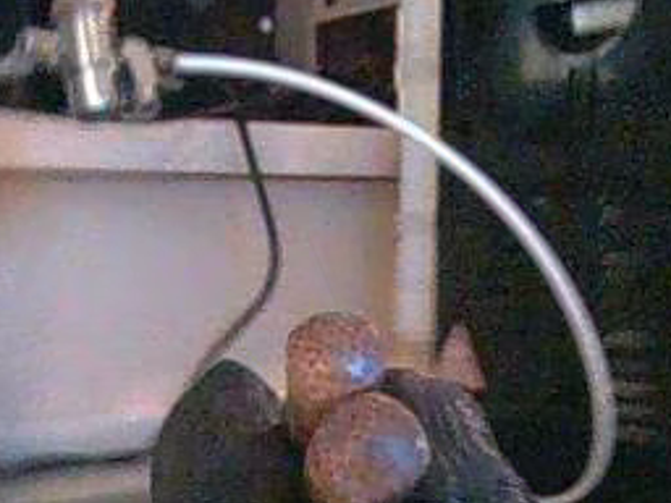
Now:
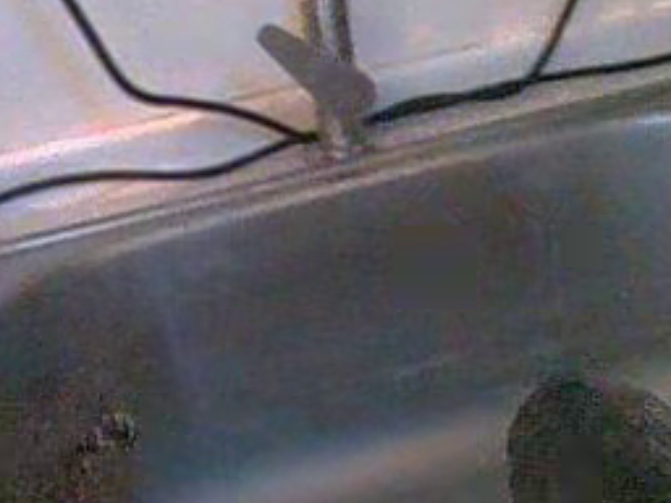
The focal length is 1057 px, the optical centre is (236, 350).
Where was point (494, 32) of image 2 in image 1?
[124, 403]
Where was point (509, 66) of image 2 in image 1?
[137, 435]
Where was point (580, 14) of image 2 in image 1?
hidden
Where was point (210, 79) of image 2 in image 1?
out of view
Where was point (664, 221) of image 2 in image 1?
out of view
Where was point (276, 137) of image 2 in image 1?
out of view
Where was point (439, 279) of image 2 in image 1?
out of view
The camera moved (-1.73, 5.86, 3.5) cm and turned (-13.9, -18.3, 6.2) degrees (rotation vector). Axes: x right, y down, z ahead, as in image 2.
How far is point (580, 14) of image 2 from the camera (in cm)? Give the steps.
Match in image 1: hidden, so can't triangulate
Depth: about 66.5 cm
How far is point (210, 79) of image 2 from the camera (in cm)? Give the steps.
Match in image 1: out of view, so can't triangulate
Depth: about 60.9 cm
